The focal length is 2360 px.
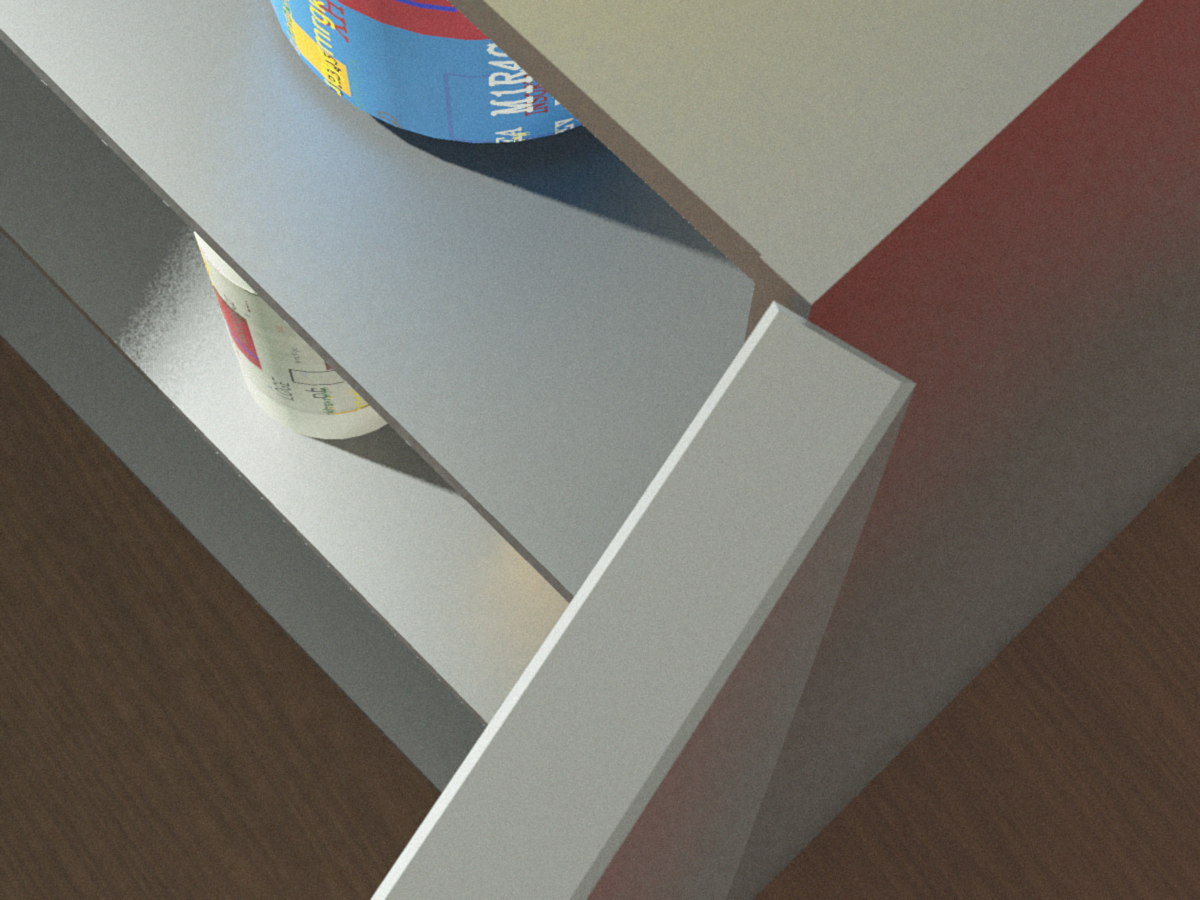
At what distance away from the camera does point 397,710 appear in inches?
25.86

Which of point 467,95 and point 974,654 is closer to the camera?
point 467,95

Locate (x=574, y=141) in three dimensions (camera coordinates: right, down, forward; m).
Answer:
(-0.004, -0.049, 0.376)

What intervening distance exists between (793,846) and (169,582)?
195 millimetres

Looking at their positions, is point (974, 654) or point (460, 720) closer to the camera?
point (974, 654)

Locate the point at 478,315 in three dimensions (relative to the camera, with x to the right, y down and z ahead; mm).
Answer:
(-19, -21, 366)

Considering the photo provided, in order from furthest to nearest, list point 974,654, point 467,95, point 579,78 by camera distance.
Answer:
point 974,654
point 467,95
point 579,78

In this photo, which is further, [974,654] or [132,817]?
[132,817]

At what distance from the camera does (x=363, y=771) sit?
65.7 cm

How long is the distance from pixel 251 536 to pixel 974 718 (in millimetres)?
211

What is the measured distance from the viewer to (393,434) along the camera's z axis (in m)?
0.52

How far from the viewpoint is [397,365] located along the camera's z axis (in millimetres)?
363

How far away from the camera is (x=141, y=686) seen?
2.180 ft

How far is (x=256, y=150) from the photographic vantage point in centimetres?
37.5

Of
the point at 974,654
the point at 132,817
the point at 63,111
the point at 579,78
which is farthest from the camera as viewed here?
the point at 132,817

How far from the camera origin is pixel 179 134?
14.80 inches

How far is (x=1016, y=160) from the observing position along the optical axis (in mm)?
219

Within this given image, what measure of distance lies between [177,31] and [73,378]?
32.3 centimetres

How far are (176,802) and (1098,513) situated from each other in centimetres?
26.4

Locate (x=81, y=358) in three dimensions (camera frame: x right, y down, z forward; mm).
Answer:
(-152, -27, 692)

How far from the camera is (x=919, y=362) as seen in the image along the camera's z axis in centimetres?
25.5

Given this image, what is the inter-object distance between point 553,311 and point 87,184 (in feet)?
0.69

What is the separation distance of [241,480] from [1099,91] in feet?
1.58
